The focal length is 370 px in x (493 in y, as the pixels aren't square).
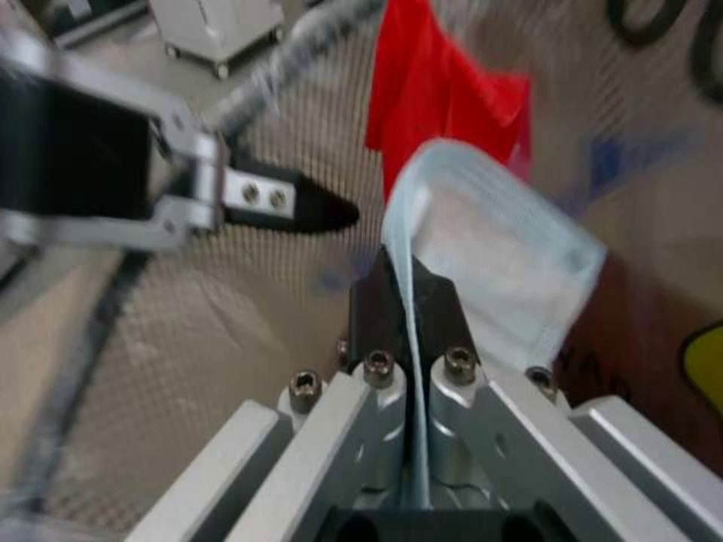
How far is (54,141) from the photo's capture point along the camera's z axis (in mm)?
100

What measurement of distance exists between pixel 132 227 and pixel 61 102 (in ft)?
0.101

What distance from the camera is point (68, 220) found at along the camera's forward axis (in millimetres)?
105

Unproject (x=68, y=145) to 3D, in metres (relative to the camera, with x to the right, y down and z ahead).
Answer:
(-0.083, -0.026, 0.103)

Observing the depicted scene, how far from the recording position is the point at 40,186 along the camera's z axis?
98mm

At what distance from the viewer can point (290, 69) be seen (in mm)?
142

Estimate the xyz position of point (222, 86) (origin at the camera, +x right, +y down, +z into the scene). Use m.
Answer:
(-0.564, -0.551, 1.483)

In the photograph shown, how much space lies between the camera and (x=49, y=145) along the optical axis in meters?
0.100

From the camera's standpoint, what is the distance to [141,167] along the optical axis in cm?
11.7

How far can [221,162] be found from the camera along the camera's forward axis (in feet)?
0.426

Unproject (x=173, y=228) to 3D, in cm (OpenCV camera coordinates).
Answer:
(-6.2, -1.0, 12.1)

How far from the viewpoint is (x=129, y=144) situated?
11.4 cm

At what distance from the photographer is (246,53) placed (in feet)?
5.272
